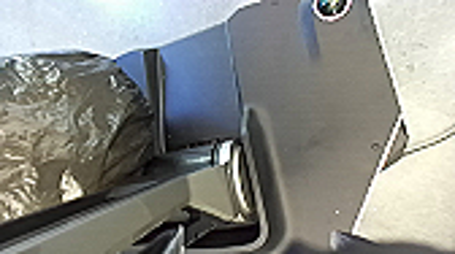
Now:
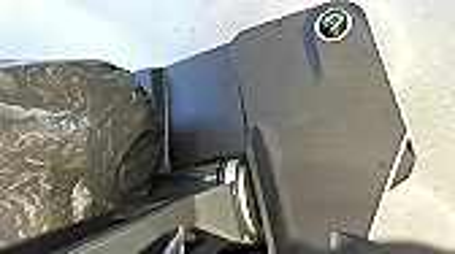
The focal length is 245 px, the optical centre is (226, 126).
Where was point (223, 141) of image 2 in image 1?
[215, 120]
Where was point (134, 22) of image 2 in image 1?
[113, 20]
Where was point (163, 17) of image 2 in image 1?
[142, 11]
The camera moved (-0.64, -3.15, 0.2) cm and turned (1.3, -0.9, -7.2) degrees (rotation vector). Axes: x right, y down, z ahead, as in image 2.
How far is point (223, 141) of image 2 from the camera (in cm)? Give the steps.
In image 1: (215, 120)
Lens distortion: small
Corrected for the turn = (215, 120) rotated by (-1.3, 0.9, 7.2) degrees = (219, 124)
Disparity in y = 124 − 141 = -17 px
Pixels from centre = 124 − 126 = -2 px
Depth = (focal length × move down − pixels from centre × move ahead) / disparity = (245 × (-3.15) − (-2) × 0.2) / (-17) = (-771.75 − (-0.4)) / (-17) = -771.35 / (-17) = 45.4 cm
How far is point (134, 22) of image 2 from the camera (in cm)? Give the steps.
In image 1: (113, 20)
Lens distortion: small
Corrected for the turn = (113, 20) rotated by (-1.3, 0.9, 7.2) degrees = (132, 14)
Disparity in y = 14 − 22 = -8 px, too small to triangulate
Estimated depth ≈ 87.6 cm
